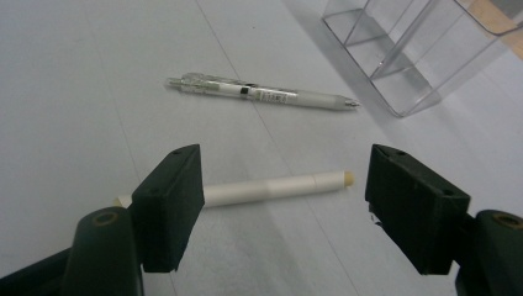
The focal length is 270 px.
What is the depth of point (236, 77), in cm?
21.3
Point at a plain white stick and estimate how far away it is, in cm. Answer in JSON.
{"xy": [223, 194], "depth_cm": 16.4}
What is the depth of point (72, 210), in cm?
15.2
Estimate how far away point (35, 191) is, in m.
0.153
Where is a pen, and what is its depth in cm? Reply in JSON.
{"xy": [195, 83], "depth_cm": 19.7}
